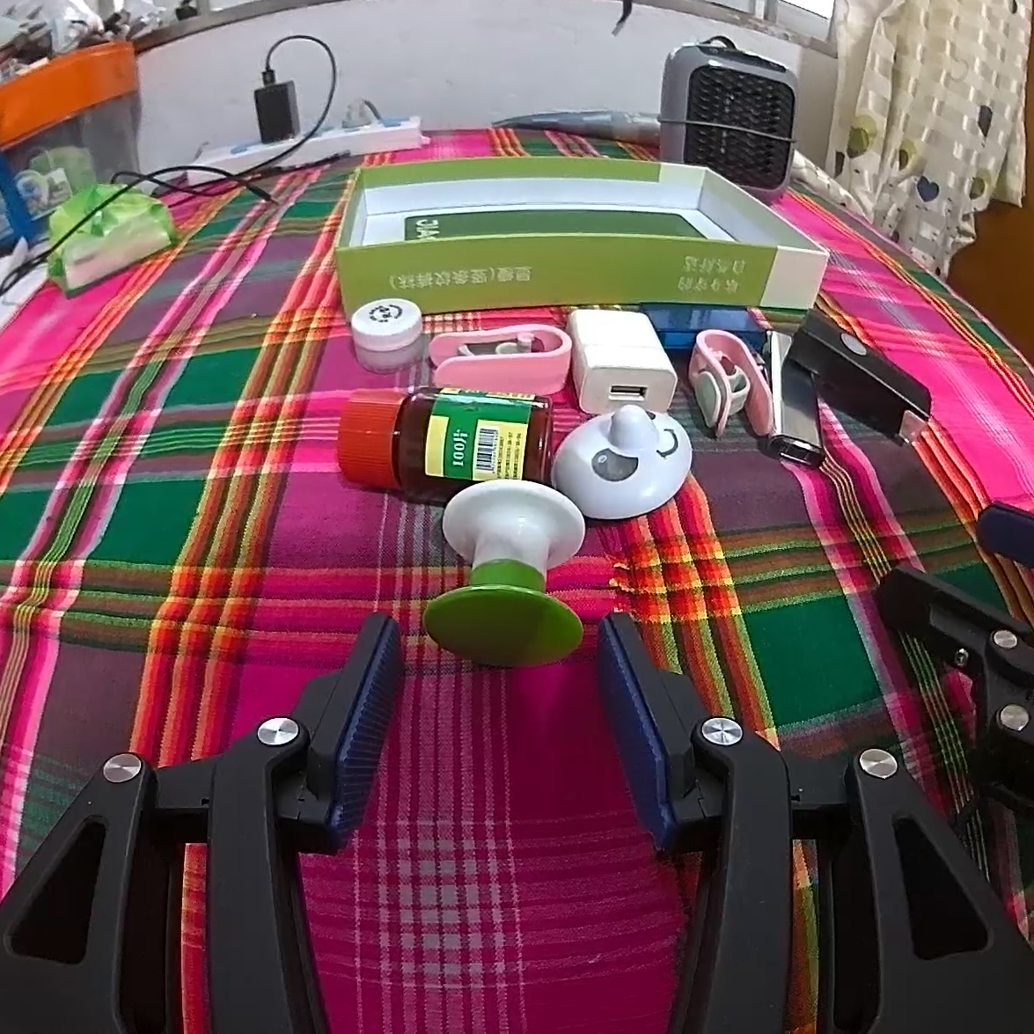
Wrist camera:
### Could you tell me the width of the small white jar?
1.0 inches

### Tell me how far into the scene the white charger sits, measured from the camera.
6.7 inches

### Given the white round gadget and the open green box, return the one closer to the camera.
The white round gadget

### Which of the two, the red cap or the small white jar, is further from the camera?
The small white jar

